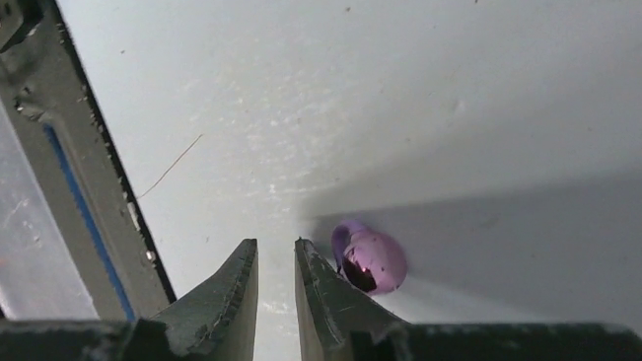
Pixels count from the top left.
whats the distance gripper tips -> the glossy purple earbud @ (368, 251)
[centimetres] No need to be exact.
~4 centimetres
